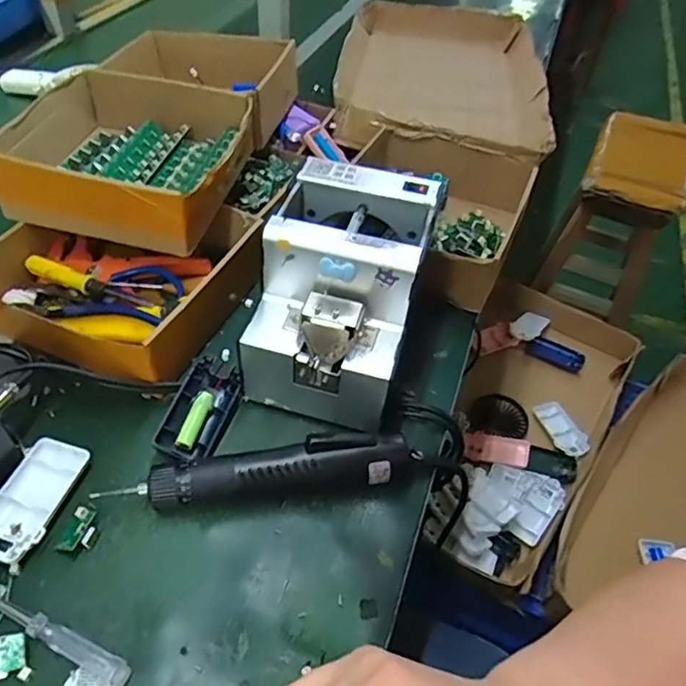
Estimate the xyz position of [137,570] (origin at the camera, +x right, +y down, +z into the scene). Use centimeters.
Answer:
(-14.5, 16.0, 39.8)

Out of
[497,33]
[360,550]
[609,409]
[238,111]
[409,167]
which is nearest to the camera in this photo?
[360,550]

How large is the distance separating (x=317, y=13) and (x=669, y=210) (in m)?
1.075

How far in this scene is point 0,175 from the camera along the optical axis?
19.70 inches

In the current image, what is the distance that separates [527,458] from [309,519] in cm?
49.0

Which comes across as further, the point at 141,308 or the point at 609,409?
the point at 609,409

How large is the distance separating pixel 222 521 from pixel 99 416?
0.148 meters

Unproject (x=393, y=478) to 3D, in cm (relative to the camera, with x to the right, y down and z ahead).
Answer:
(3.9, 10.5, 44.9)

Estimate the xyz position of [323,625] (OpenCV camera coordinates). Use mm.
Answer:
(-14, 189, 384)

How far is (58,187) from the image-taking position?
49.4cm

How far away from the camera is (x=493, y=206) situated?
2.416 ft

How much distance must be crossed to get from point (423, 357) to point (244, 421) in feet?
0.592

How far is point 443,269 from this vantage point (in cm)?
56.6

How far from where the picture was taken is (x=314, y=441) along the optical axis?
429mm

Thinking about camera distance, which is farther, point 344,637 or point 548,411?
point 548,411

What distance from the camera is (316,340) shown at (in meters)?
0.438

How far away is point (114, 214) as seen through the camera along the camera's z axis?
0.507 meters

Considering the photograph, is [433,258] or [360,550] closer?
[360,550]

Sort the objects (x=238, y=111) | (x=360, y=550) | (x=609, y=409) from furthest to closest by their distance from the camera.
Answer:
(x=609, y=409) → (x=238, y=111) → (x=360, y=550)

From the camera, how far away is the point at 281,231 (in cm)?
43.8

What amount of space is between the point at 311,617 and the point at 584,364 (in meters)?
0.771

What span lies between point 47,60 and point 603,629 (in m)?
1.197

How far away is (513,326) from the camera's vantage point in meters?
1.011
